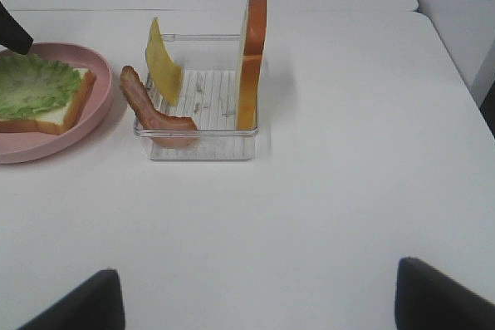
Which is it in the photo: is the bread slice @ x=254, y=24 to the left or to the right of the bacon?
right
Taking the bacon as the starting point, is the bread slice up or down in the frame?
up
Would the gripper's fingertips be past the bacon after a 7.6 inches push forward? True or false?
false
